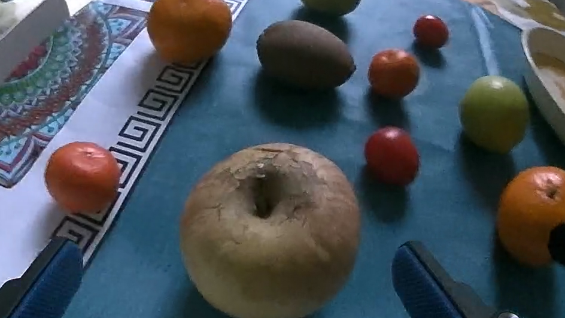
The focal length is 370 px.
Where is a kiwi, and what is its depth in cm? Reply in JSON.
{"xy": [299, 54], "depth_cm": 22.2}
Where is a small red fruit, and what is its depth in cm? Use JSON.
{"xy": [392, 157], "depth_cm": 18.7}
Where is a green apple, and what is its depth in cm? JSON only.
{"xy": [495, 114], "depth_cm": 19.1}
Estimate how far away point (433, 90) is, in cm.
25.3
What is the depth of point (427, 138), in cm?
22.3
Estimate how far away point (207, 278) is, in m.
0.122
